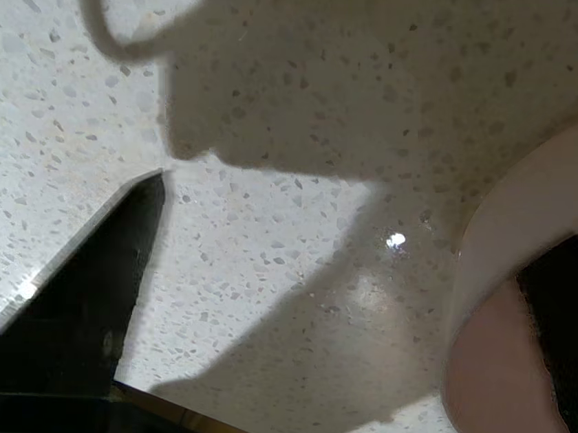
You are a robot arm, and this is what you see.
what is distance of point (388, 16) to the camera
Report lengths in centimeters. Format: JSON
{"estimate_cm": 10.8}

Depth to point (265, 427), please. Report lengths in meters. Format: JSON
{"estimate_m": 0.236}

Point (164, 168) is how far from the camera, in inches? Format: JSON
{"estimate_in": 5.6}

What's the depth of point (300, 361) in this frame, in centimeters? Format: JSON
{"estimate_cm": 19.9}

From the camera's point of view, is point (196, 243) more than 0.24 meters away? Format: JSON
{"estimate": false}

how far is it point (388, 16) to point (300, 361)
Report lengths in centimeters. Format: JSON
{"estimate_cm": 14.6}

